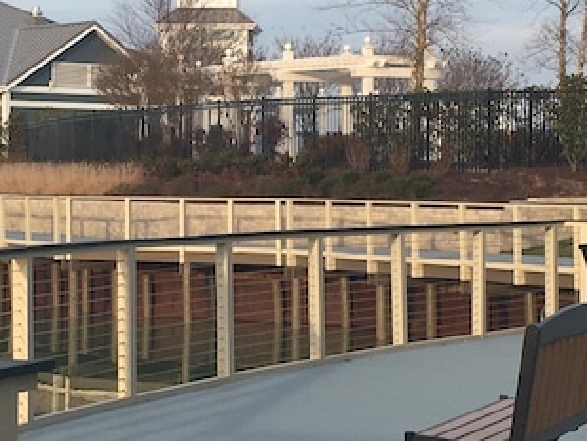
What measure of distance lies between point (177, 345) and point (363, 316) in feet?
14.4

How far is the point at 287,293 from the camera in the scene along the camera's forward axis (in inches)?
1186

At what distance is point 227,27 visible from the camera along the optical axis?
5763 cm

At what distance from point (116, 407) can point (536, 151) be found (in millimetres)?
28488

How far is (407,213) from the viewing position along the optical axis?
29.5 meters

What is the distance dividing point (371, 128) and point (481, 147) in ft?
11.0

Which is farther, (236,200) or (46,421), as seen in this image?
(236,200)

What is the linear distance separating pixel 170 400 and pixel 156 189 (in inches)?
1217

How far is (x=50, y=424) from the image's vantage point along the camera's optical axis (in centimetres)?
914

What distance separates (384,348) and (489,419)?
20.8ft

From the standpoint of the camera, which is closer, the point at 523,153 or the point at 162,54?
the point at 523,153

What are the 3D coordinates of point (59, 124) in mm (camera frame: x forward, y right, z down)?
(51145, -8052, -3303)

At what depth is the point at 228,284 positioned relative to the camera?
11168 mm

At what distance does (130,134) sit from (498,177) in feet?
48.3

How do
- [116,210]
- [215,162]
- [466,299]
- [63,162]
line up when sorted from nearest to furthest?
[466,299] < [116,210] < [215,162] < [63,162]

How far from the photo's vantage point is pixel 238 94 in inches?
2093

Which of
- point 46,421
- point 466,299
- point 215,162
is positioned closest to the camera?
point 46,421

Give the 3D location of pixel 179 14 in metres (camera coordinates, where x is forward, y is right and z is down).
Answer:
(56.05, -4.30, -7.78)

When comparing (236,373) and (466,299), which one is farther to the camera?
(466,299)

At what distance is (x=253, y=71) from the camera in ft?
182

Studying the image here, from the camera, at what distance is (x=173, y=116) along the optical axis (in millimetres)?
45531

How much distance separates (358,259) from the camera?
27449 millimetres

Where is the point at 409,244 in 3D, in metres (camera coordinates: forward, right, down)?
(28.86, 2.22, 0.45)
